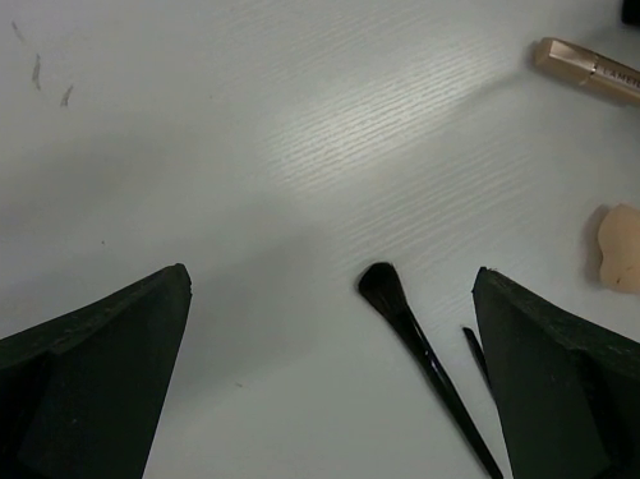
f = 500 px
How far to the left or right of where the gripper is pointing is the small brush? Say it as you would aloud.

Right: five centimetres.

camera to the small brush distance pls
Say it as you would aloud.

Thirty centimetres.

